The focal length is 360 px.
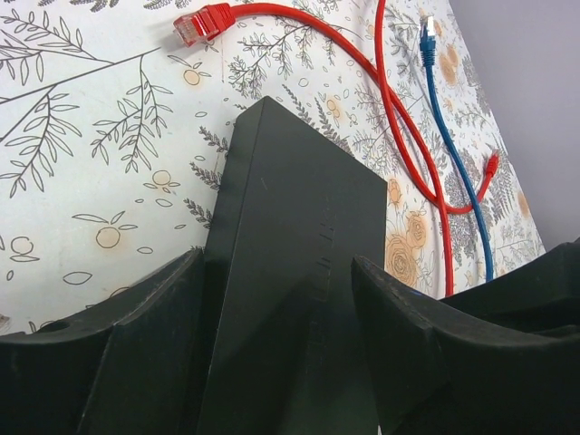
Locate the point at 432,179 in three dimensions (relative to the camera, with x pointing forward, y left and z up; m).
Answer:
(0.285, -0.120, 0.033)

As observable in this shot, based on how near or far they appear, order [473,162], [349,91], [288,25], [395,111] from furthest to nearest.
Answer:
[473,162]
[395,111]
[349,91]
[288,25]

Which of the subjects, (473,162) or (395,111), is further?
(473,162)

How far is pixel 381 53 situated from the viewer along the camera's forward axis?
0.261 meters

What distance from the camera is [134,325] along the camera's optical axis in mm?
79

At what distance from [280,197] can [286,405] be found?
7.8 centimetres

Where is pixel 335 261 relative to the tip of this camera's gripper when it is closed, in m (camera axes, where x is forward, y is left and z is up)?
(0.009, -0.025, 0.000)

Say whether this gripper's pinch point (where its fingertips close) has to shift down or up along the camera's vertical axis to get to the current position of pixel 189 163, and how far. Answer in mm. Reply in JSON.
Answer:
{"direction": "up", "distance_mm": 43}

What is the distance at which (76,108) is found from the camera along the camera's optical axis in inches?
5.04

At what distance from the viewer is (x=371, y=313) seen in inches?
4.78

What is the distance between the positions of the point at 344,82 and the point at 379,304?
0.177 metres

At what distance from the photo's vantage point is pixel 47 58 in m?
0.124

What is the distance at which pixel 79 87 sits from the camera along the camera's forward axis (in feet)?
0.428

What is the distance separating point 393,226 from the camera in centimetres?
24.6

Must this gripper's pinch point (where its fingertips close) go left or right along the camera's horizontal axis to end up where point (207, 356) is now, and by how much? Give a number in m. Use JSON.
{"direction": "left", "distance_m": 0.023}

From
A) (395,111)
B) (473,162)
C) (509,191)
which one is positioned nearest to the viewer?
(395,111)

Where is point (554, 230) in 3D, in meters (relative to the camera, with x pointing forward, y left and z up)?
(0.562, -0.434, -0.016)

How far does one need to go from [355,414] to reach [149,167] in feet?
0.433

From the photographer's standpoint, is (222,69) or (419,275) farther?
(419,275)

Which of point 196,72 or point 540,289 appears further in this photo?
point 196,72

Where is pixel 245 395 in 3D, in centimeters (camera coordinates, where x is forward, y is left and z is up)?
(11.6, 1.2, -5.8)

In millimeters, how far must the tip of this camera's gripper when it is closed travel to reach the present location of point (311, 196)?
33

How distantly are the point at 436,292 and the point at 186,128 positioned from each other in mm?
213

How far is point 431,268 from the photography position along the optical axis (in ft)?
0.880

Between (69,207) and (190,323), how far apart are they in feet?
0.188

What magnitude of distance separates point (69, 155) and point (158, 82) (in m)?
0.051

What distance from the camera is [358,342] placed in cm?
15.7
